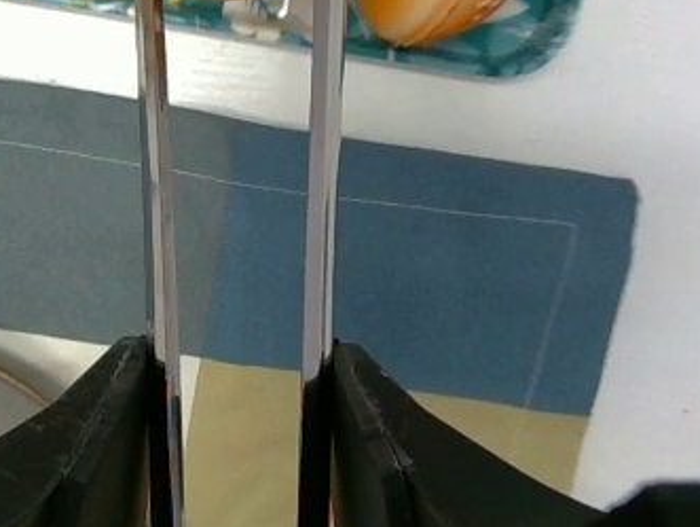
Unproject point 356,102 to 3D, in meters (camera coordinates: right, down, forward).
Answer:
(0.002, -0.053, 0.276)

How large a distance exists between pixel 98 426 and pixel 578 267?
22.4 cm

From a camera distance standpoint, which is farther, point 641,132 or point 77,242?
point 641,132

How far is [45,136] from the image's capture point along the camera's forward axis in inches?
10.28

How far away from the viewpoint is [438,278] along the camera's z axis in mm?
288

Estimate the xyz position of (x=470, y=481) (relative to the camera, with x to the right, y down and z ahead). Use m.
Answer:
(0.012, 0.021, 0.085)

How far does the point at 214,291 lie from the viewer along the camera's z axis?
0.277 metres

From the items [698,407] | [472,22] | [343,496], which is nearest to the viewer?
[343,496]

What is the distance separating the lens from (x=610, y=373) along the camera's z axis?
306mm

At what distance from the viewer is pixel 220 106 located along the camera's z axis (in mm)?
270

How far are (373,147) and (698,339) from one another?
13.4cm

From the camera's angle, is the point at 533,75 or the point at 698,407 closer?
the point at 533,75

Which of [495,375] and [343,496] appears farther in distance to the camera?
[495,375]

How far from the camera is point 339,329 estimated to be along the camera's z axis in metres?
0.285

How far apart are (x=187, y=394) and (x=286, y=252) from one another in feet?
0.194

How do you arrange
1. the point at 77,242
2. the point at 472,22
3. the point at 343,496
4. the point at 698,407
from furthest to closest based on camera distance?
1. the point at 698,407
2. the point at 77,242
3. the point at 472,22
4. the point at 343,496

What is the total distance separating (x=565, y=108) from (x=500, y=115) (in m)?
0.022

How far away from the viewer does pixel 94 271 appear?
0.270m

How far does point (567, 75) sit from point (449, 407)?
119 mm

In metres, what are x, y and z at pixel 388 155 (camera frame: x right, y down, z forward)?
(0.012, -0.036, 0.280)

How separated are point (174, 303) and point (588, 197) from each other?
0.470 ft

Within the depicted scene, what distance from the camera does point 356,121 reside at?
10.91 inches

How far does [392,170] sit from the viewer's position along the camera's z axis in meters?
0.280
